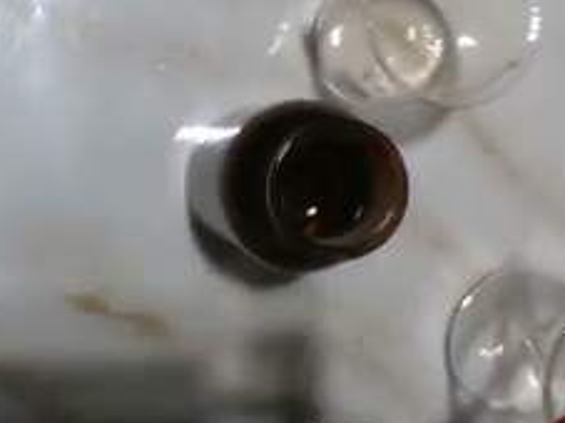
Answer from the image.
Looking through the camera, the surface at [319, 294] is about 43.8 cm away.
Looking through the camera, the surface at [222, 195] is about 35.8 cm away.
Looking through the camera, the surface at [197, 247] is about 42.5 cm away.
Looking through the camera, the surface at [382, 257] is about 44.4 cm away.
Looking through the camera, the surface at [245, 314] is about 43.1 cm away.
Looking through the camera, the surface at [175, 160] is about 42.1 cm away.
